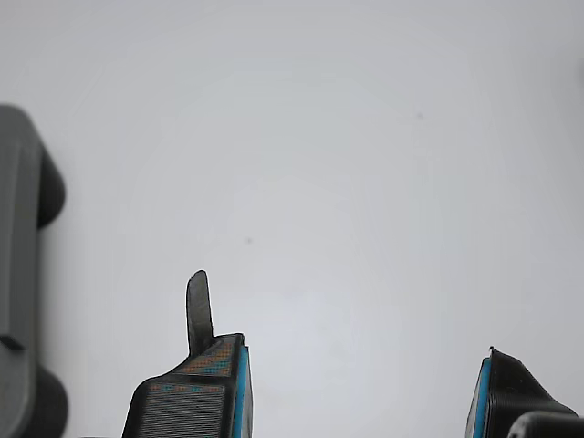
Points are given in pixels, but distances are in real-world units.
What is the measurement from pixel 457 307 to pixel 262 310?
0.096 metres

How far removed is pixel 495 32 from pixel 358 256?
0.197 m

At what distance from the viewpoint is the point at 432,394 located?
284 mm

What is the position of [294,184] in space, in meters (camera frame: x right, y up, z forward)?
(-0.004, 0.026, 0.334)

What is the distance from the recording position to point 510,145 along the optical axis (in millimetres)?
348

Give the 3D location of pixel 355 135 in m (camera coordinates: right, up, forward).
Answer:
(0.030, 0.055, 0.349)

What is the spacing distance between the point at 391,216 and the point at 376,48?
0.121 metres

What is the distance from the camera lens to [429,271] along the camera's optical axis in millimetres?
313

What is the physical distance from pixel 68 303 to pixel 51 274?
20mm

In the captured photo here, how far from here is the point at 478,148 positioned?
34.7 centimetres

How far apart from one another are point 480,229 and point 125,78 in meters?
0.230

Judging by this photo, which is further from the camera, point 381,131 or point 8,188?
point 381,131

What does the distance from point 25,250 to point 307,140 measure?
0.553ft

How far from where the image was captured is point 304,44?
0.381 m

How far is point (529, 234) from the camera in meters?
0.323

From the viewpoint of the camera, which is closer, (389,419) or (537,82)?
(389,419)

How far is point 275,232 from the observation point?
1.055ft

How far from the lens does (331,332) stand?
0.298 metres

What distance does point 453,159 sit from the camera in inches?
13.51

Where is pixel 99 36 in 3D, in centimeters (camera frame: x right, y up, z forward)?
(-13.7, 13.4, 38.6)
